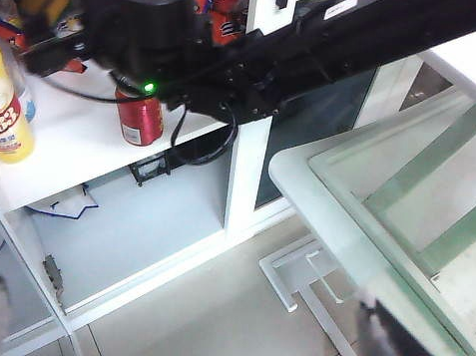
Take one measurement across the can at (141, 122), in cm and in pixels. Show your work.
Real span: about 6.2 cm
Opposite edges: (121, 126), (162, 119)
Span in the image = sqrt((162 - 121)^2 + (126 - 119)^2) = 42 px
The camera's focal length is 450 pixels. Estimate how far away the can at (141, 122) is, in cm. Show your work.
Depth = focal length * real span / span in the image = 450 * 6.2 / 42 = 66.4 cm
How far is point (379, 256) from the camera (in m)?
0.718
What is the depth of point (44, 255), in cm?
96.2
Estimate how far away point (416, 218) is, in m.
0.759
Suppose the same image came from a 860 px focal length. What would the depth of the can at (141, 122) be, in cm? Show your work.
Depth = focal length * real span / span in the image = 860 * 6.2 / 42 = 127.0 cm
